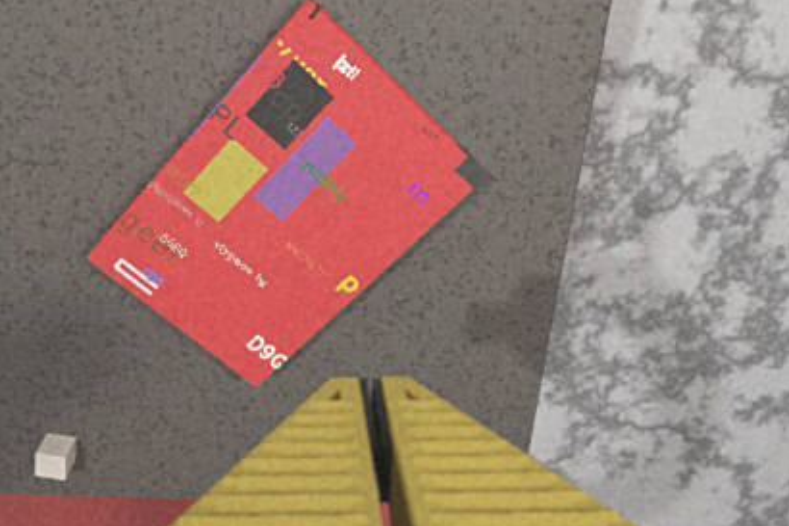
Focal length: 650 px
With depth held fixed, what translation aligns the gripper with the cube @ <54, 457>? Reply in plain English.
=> Needs 0.168 meters left and 0.217 meters down to point at the cube @ <54, 457>.
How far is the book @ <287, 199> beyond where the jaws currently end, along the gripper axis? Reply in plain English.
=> Approximately 0.217 meters.
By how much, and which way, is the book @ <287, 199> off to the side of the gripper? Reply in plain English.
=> Probably 0.019 meters left.
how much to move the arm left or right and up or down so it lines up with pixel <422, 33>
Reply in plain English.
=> 0.046 meters right and 0.035 meters up should do it.
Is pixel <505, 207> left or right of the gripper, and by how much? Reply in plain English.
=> Estimate: 0.097 meters right.
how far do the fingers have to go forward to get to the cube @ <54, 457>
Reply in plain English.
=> Something like 0.229 meters.
